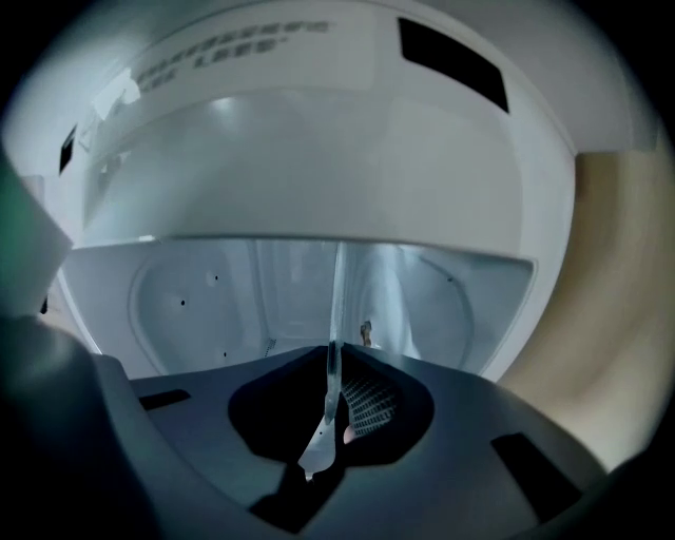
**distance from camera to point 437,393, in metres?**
About 0.055 metres.

